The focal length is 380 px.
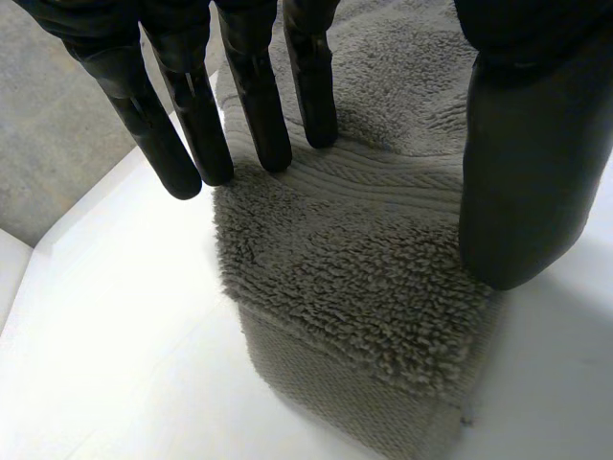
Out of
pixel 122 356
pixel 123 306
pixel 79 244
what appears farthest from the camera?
pixel 79 244

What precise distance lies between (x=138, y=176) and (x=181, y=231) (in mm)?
206

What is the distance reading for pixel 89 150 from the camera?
59.8 centimetres

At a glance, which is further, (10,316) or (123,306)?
(10,316)

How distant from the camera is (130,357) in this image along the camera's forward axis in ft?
0.68

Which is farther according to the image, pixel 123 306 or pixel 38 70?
pixel 38 70

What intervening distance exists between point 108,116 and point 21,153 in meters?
0.14

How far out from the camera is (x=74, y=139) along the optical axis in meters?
0.58

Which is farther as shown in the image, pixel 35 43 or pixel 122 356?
pixel 35 43

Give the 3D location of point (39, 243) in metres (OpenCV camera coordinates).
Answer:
(-0.420, 0.017, 0.585)

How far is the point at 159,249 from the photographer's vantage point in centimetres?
27.5

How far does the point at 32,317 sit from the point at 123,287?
163 mm

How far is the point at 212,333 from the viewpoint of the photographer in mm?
180

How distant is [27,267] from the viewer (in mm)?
526

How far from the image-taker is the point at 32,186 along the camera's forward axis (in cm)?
57.9

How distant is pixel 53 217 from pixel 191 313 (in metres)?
0.54

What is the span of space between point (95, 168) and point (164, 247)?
43.2 cm

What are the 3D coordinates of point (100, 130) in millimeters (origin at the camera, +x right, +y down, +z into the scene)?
(-331, -163, 595)

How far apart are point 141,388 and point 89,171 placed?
1.751ft

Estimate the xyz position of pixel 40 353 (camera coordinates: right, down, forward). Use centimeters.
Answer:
(-20.9, 9.4, 29.2)

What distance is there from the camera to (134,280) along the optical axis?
0.880ft

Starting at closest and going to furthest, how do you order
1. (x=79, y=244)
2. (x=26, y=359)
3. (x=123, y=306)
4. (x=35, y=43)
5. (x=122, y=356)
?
1. (x=122, y=356)
2. (x=123, y=306)
3. (x=26, y=359)
4. (x=79, y=244)
5. (x=35, y=43)

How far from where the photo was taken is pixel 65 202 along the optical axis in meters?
0.61
